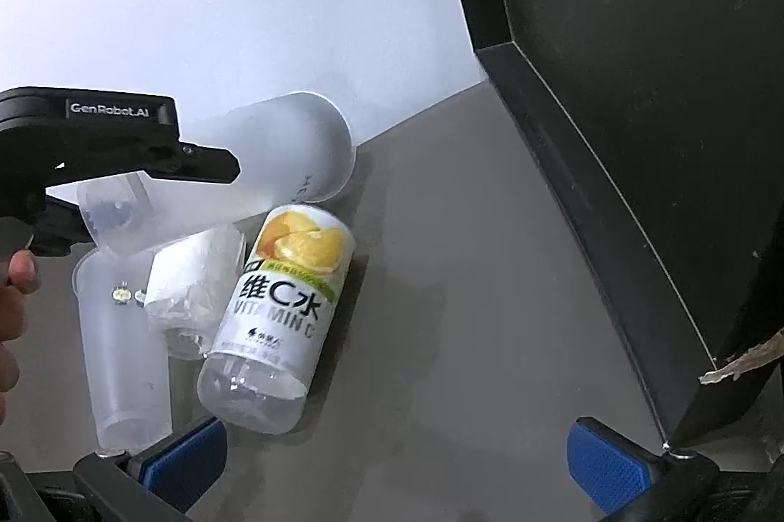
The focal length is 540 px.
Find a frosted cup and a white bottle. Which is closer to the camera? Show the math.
Frosted cup: at (123, 354), depth ≈ 33.5 cm
White bottle: at (259, 370), depth ≈ 26.3 cm
Comparison: 26.3 < 33.5
Closer to the camera: white bottle
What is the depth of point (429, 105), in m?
0.44
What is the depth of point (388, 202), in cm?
36.2
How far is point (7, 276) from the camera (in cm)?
18.2
